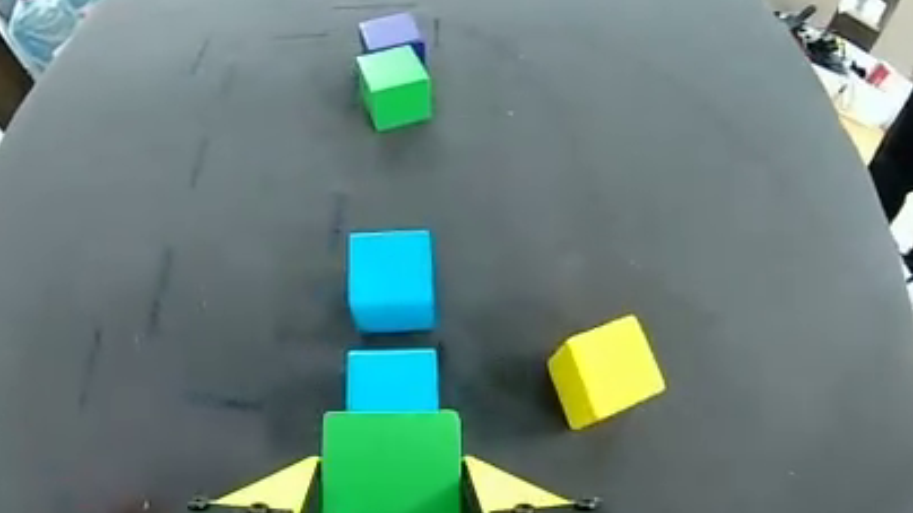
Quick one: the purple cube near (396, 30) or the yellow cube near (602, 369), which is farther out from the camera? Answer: purple cube
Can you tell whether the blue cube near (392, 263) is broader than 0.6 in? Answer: Yes
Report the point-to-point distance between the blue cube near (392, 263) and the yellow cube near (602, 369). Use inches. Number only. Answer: 3.3
